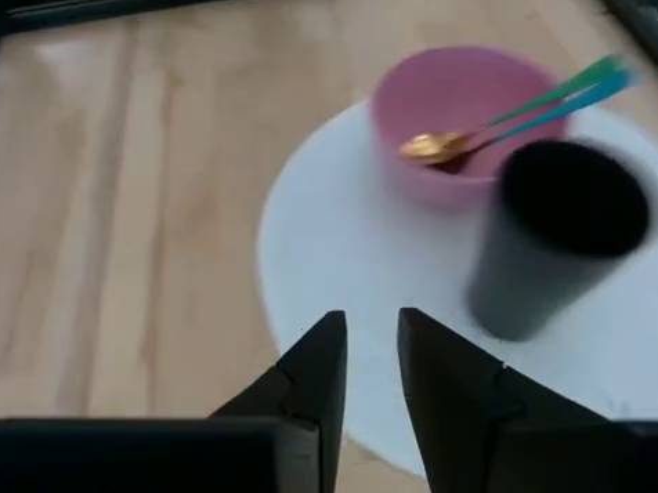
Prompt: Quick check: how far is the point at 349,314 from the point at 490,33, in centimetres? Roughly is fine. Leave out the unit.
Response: 37

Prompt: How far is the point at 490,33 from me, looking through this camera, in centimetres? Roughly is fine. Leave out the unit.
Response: 49

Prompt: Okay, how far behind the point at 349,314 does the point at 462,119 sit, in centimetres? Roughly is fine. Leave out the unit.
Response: 8

